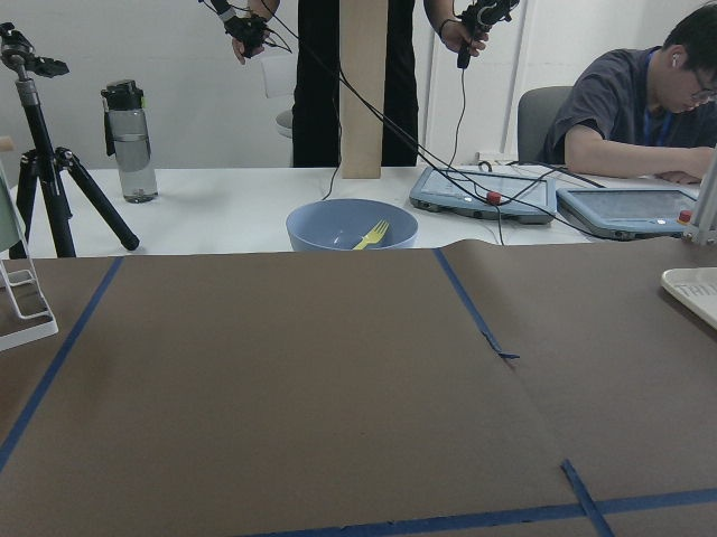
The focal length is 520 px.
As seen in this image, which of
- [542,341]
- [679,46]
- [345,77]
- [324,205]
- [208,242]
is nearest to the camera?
[542,341]

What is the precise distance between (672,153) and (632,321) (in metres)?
0.930

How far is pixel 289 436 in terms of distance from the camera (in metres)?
0.395

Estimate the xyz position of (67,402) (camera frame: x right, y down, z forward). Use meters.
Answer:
(-0.234, 0.105, 0.417)

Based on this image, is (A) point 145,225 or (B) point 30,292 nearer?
(B) point 30,292

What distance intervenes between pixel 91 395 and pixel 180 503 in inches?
5.62

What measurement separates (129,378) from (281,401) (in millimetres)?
135

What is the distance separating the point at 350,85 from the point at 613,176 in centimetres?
70.0

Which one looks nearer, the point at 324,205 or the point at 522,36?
the point at 324,205

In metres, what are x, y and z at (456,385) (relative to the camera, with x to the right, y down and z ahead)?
(0.085, 0.099, 0.452)

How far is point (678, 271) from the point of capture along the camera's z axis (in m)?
0.621

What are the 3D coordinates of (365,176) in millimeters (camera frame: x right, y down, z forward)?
(16, -227, 1236)

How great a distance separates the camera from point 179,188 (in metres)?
1.141

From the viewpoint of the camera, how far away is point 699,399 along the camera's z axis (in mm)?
445

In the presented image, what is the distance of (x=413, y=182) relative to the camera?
122.8cm

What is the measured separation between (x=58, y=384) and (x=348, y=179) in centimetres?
88.3

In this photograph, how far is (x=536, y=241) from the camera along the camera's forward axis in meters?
0.959

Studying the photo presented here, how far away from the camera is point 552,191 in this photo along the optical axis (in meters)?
1.111

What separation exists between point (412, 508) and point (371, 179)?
3.169ft

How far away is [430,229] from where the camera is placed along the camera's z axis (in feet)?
3.254

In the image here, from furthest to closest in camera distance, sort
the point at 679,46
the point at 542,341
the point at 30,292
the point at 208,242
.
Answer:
the point at 679,46 → the point at 208,242 → the point at 30,292 → the point at 542,341

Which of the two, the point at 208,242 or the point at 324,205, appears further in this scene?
the point at 208,242

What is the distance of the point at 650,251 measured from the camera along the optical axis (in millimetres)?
699
